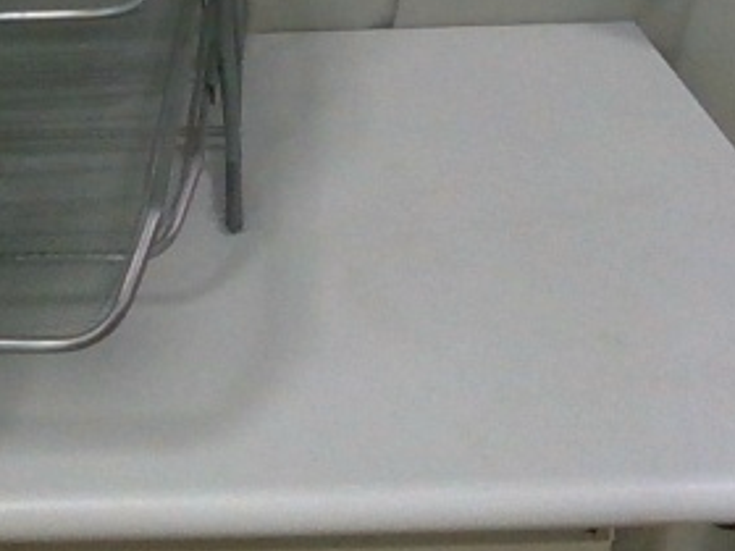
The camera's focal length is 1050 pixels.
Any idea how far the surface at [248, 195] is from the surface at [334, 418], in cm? approx 18 cm
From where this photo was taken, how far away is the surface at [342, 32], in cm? Its depth is about 79 cm.
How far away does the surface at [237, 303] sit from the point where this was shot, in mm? 537 mm from the camera.
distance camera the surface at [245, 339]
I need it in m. Depth: 0.51 m.
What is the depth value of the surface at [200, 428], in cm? The surface at [200, 428] sits about 47 cm away.
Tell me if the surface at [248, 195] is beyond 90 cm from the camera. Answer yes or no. no
